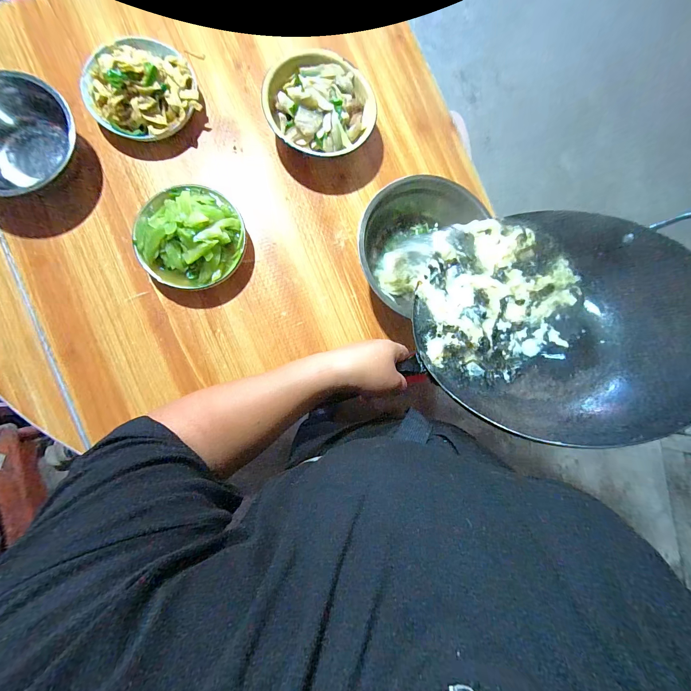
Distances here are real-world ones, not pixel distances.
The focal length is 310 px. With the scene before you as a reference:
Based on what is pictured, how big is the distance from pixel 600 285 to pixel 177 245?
0.641m

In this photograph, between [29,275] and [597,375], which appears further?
[29,275]

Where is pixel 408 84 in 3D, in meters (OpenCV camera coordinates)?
(0.129, -0.536, 0.636)

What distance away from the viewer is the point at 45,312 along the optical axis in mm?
515

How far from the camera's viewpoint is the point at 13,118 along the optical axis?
48.8 centimetres

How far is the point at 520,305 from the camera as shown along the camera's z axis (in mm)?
466

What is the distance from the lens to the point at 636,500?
53.42 inches

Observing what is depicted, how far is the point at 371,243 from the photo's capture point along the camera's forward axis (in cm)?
57.4

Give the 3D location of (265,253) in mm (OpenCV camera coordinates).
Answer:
(-143, -165, 556)

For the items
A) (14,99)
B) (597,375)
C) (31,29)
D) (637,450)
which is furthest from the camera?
(637,450)

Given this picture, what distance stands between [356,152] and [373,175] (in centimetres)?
5.3

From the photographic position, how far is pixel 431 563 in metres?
0.315

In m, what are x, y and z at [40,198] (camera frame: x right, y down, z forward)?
(-0.501, -0.242, 0.509)

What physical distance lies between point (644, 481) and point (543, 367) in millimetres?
1486

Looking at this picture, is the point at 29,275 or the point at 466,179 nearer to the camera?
the point at 29,275

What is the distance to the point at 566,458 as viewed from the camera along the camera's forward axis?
4.357 ft

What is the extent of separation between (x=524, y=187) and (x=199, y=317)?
5.417ft

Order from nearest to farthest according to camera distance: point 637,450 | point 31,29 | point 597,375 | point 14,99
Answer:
1. point 597,375
2. point 14,99
3. point 31,29
4. point 637,450

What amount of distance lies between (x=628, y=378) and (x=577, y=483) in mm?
1273

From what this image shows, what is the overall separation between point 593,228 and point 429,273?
246 millimetres

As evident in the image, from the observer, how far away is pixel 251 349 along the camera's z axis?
0.539 m

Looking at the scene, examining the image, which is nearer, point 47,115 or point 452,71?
point 47,115

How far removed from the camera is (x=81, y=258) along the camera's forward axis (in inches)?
20.79
